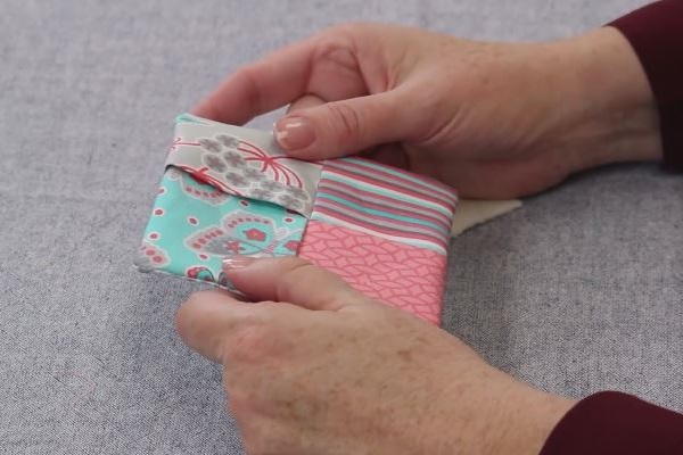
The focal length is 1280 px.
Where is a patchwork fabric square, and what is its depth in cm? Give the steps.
Location: (298, 216)
Endpoints: (159, 189), (446, 243)
Span in pixels = √((446 − 159)² + (243 − 189)²) = 292 px
Physical span ≈ 10.5 cm
Distance = focal length × physical span ÷ span in pixels = 1280 × 10.5 ÷ 292 = 46.0 cm
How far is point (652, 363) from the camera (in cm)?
47.2
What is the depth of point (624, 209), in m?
0.521
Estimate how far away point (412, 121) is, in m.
0.495
